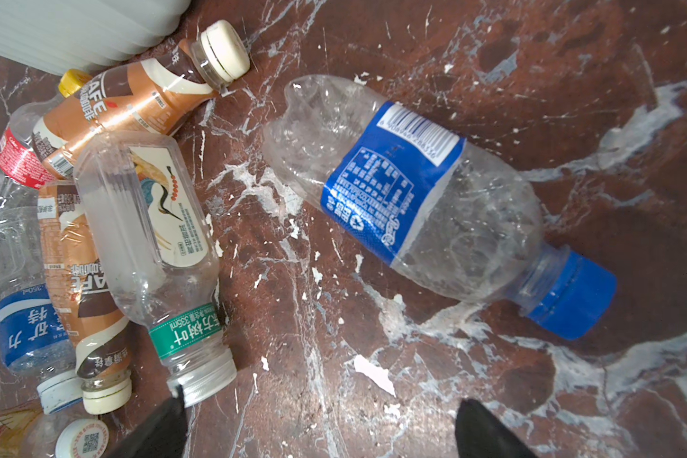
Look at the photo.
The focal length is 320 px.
Distance, please: fingertips to the blue-labelled bottle at (434, 203). Roughly is fine. Spell it out. nine centimetres
Report fingertip-to-red label at (17, 161) range. Roughly is fine. Spell it out. thirty-one centimetres
